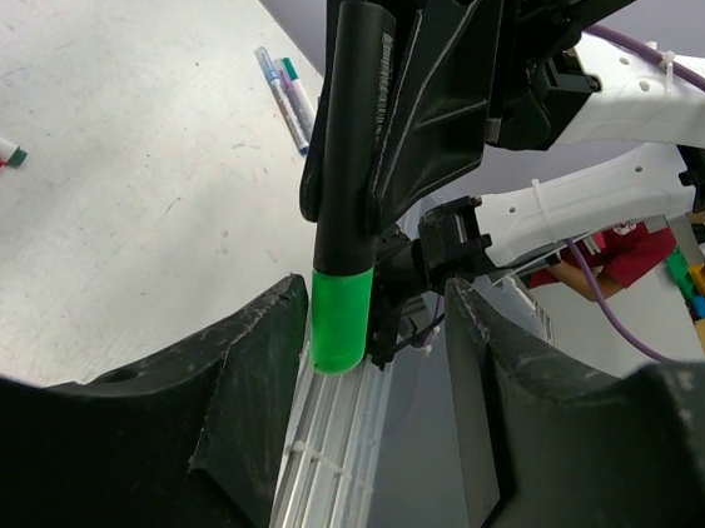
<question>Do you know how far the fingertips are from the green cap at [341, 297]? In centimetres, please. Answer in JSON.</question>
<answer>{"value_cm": 1.5}</answer>
